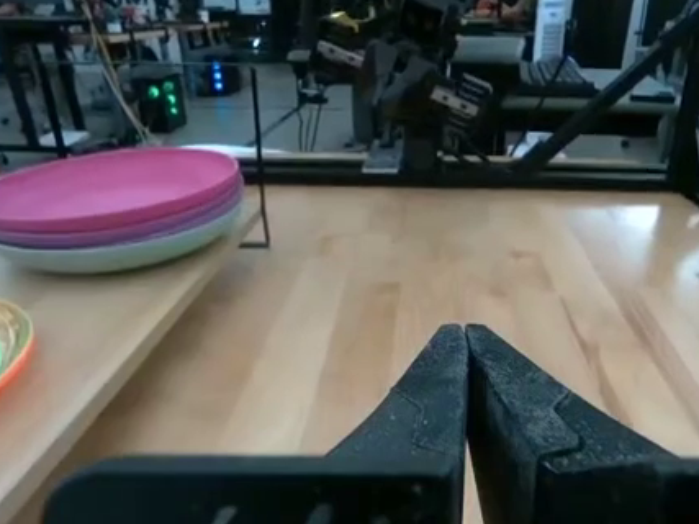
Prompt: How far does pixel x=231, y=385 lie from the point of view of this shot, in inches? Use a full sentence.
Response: Pixel x=231, y=385 sits 14.1in from the camera.

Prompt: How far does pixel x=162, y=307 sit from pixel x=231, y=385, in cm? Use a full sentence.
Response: The vector from pixel x=231, y=385 to pixel x=162, y=307 has a length of 7.0cm.

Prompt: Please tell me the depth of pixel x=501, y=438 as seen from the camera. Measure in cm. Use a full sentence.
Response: The camera sees pixel x=501, y=438 at a depth of 7.2cm.

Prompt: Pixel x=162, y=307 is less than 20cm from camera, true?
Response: No.

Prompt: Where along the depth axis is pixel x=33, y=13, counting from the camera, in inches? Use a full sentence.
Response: From the viewpoint of this photo, pixel x=33, y=13 is 150.2in away.

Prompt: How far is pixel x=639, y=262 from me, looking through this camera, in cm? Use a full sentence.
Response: Relative to the camera, pixel x=639, y=262 sits at a depth of 49.1cm.

